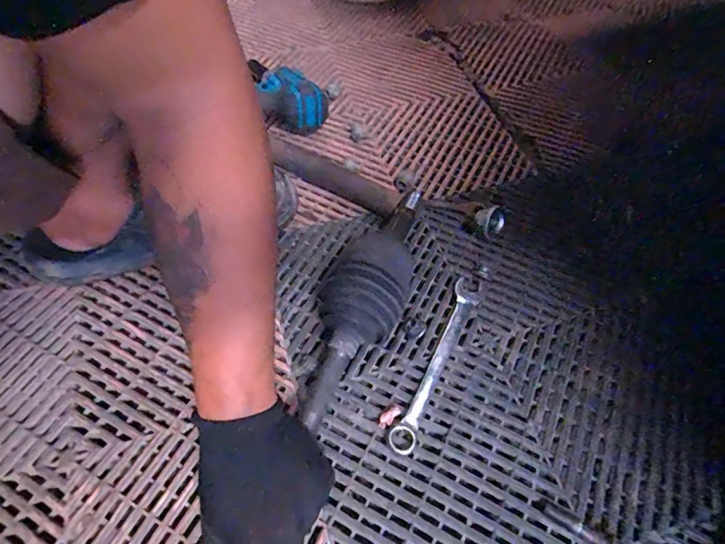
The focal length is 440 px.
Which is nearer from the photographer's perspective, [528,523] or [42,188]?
[42,188]

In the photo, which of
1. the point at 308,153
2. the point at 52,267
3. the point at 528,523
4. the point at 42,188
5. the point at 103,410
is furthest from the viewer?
the point at 308,153

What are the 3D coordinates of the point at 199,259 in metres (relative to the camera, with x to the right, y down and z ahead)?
(-0.096, -0.008, 0.257)

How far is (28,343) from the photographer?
0.441 m

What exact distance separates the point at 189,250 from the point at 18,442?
0.978ft

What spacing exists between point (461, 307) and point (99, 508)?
0.374 meters

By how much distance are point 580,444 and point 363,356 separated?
0.217 metres

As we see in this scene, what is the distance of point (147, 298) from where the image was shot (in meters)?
0.478

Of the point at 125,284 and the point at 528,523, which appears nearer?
the point at 528,523

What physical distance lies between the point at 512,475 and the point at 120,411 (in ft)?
1.180

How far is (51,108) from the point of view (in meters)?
0.321

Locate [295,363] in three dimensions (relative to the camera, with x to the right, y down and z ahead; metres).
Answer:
(-0.067, 0.092, 0.441)

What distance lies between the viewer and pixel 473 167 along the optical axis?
609 millimetres

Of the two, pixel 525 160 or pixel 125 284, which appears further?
pixel 525 160

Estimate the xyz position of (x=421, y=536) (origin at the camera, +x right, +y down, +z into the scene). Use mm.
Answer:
(48, 216, 358)

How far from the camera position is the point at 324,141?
2.053ft

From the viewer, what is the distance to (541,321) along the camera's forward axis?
472 millimetres

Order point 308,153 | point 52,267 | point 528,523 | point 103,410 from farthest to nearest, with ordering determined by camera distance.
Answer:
point 308,153
point 52,267
point 103,410
point 528,523

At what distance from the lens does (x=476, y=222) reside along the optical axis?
0.535 metres

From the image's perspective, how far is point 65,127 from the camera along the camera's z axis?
33.7 centimetres

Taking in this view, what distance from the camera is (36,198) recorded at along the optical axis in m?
0.318

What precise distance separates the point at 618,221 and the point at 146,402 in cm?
55.6

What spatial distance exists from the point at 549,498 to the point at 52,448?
434mm
